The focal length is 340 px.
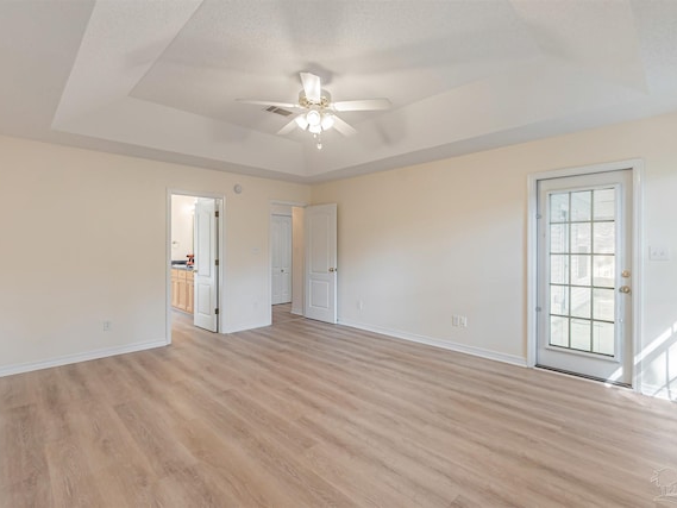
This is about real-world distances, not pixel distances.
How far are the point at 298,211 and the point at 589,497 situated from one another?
6.21m

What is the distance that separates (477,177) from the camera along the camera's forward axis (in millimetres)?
4181

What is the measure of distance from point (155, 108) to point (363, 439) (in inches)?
156

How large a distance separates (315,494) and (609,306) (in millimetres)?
3304

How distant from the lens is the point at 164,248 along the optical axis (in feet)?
15.2

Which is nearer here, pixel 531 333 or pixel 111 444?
pixel 111 444

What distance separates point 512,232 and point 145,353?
473cm

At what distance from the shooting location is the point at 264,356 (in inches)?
165

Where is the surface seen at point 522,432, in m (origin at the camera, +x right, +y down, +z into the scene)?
(1.34, 1.30, 2.46)

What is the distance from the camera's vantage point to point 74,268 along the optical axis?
3946 millimetres

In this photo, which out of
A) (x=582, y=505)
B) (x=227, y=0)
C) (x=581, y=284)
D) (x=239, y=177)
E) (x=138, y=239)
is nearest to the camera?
(x=582, y=505)

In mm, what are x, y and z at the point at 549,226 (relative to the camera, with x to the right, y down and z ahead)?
(2324, -302, 3736)

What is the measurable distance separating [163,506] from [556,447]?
2.43 m

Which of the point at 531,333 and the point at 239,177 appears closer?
the point at 531,333

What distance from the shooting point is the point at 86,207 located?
4.02 meters

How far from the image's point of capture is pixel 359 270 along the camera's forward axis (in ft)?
18.5

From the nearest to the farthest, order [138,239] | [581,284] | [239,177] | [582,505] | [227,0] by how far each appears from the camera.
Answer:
[582,505]
[227,0]
[581,284]
[138,239]
[239,177]

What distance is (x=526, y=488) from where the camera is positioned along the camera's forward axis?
1.90 metres

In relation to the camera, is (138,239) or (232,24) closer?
(232,24)

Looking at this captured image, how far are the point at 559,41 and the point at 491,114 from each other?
919mm

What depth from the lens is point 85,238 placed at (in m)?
4.01

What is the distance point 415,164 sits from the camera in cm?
480

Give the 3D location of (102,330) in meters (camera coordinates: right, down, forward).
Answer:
(-2.91, 0.94, 4.15)
